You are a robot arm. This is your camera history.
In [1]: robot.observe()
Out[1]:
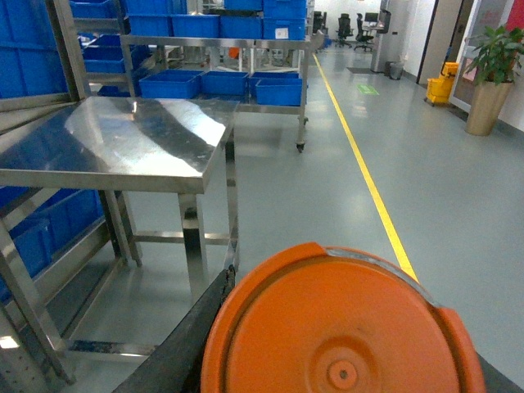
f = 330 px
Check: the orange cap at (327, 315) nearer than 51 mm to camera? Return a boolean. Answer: False
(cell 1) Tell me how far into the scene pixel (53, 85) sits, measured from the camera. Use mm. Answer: 1113
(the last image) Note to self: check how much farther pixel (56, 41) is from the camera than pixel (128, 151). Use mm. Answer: 291
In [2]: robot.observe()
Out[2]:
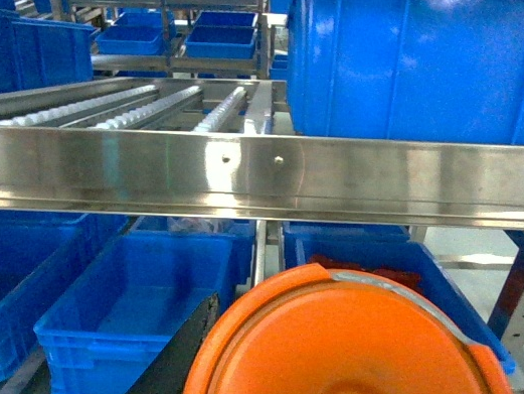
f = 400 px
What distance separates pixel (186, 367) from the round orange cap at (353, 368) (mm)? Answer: 27
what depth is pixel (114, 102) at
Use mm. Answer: 962
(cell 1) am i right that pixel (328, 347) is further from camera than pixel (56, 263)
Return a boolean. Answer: False
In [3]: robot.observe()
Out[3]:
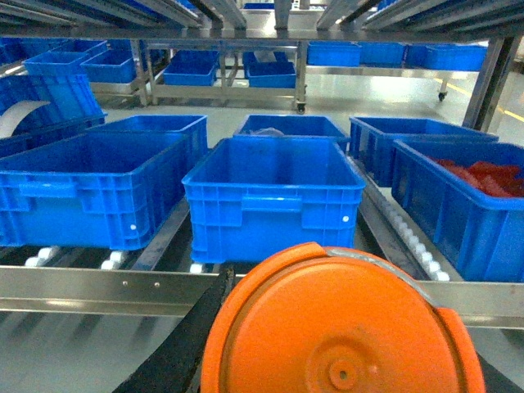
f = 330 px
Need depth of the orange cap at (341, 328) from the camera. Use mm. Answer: 66
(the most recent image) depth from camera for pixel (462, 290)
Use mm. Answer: 600
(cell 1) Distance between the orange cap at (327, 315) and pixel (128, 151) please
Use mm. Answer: 783
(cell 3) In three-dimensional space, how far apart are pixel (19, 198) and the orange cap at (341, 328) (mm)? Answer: 747
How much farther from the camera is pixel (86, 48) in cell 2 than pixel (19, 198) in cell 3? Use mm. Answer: 553
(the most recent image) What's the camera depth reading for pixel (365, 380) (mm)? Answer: 65
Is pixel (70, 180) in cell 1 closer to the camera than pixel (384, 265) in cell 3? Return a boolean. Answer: False
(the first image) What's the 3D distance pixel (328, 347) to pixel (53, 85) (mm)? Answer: 1355
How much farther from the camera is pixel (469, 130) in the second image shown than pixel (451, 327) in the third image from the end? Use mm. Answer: 375
